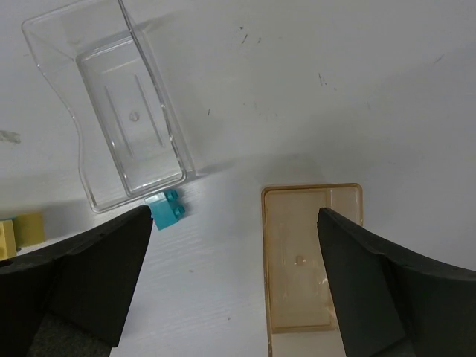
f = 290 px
For the fingertips to be even with the small cyan brick near (167, 210), the arm must advance 0.063 meters.
Aligning the TCP with the small cyan brick near (167, 210) requires a shift to the left.
